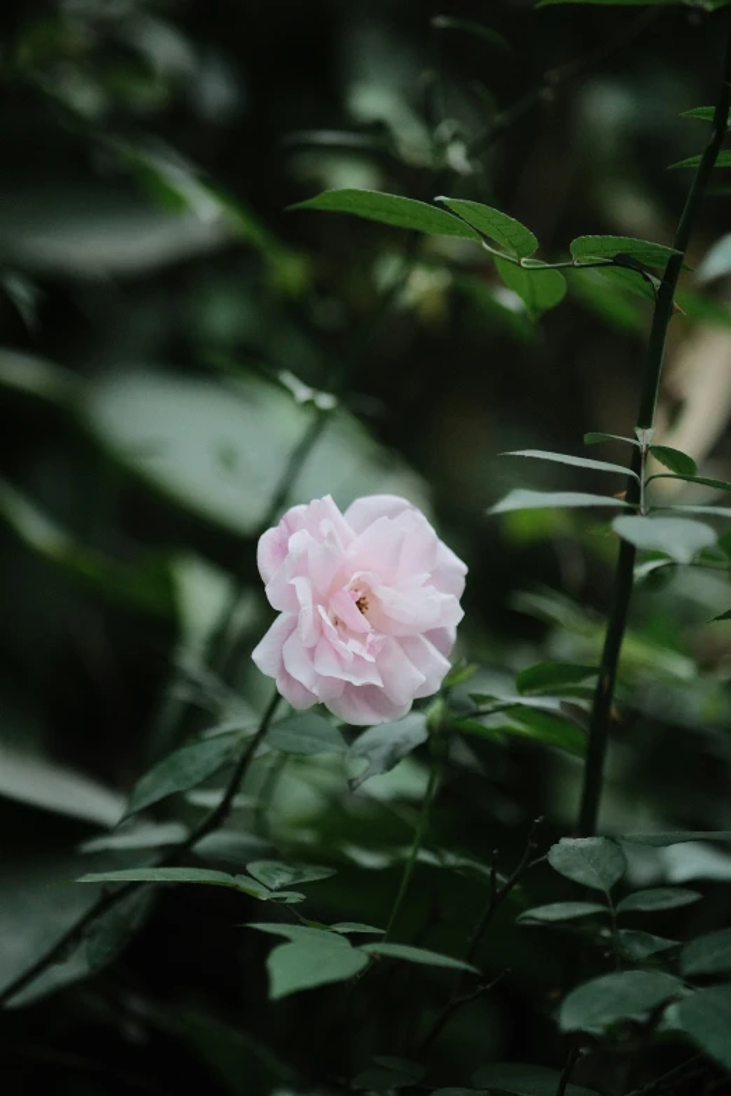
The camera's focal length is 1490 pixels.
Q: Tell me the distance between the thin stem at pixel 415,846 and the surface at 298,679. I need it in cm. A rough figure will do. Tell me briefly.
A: Best guess: 7 cm.
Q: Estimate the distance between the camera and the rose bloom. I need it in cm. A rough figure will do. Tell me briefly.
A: 45 cm.
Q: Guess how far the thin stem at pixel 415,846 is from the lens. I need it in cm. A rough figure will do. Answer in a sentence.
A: The camera is 45 cm from the thin stem at pixel 415,846.
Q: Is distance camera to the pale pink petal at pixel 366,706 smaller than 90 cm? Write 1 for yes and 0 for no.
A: 1
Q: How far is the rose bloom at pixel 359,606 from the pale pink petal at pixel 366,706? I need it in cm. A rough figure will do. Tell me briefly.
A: Around 3 cm, point to point.
